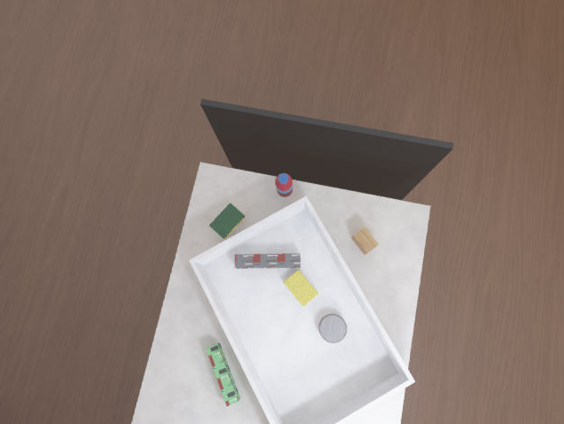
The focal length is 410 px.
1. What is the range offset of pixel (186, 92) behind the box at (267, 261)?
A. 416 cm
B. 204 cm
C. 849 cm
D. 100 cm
D
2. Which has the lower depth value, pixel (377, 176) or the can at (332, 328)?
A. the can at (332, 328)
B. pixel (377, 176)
A
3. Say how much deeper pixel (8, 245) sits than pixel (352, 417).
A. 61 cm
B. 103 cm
B
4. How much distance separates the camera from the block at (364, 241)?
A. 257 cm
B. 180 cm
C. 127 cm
C
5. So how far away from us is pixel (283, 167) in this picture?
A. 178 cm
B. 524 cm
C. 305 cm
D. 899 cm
A
